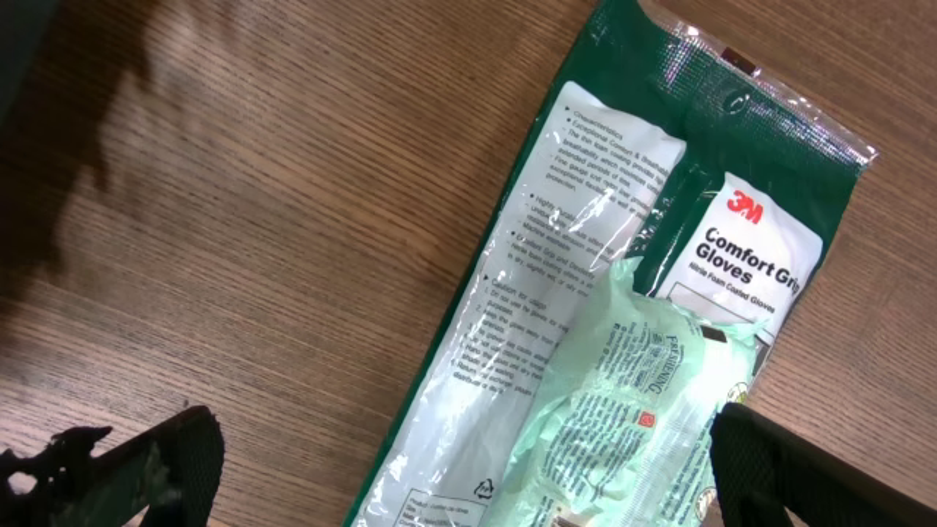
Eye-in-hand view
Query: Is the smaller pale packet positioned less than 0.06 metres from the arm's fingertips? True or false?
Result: false
